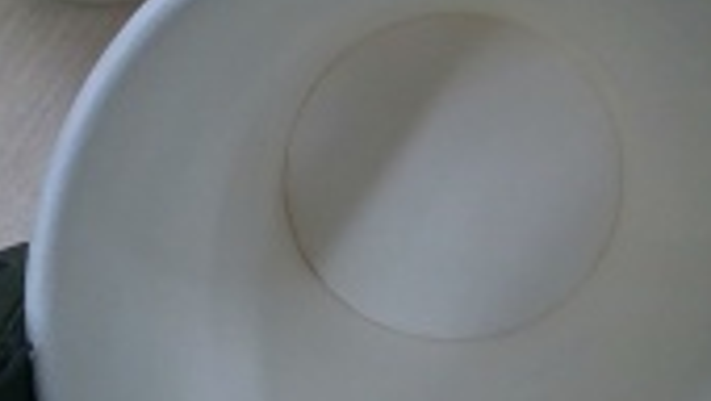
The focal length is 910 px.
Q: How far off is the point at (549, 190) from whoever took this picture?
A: About 13.2 centimeters
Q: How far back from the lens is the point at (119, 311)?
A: About 8.8 centimeters
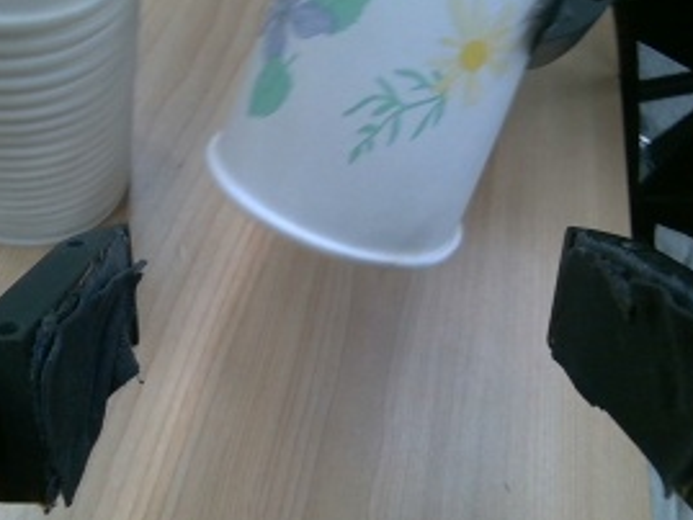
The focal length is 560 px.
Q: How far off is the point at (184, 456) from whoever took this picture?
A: About 17.8 centimeters
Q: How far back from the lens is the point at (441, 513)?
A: About 20.1 centimeters
